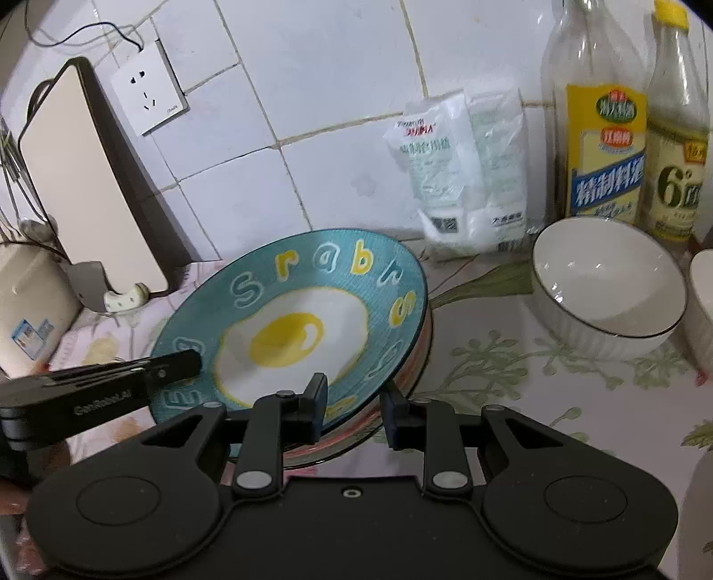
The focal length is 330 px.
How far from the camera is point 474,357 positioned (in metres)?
0.223

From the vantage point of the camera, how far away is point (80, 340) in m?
0.422

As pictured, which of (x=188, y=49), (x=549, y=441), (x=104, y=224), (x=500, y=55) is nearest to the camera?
(x=549, y=441)

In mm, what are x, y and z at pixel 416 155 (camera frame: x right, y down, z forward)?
(52, -122, 239)

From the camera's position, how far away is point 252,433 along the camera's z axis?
0.074m

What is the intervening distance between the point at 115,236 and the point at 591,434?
1.812 feet

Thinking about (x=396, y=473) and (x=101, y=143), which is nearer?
(x=396, y=473)

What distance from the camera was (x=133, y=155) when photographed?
32.4 cm

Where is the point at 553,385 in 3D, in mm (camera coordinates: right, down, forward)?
(135, 50, 189)

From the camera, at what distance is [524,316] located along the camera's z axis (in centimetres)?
23.2

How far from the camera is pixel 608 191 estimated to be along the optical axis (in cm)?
18.8

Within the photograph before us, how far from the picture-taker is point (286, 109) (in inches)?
10.51

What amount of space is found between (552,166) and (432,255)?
145 mm

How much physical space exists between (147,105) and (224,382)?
313 mm

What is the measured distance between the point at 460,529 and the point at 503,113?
0.272m

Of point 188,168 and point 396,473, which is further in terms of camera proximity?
point 188,168

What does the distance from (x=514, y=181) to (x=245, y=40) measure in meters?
0.268

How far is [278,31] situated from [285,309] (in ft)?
0.798

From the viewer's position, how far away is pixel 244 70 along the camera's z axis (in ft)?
0.783

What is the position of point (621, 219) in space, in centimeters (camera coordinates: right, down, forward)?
(22.5, -7.6, 20.1)

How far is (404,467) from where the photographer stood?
185 mm

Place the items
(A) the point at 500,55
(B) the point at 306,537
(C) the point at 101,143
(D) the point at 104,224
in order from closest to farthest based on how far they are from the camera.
(B) the point at 306,537
(A) the point at 500,55
(C) the point at 101,143
(D) the point at 104,224
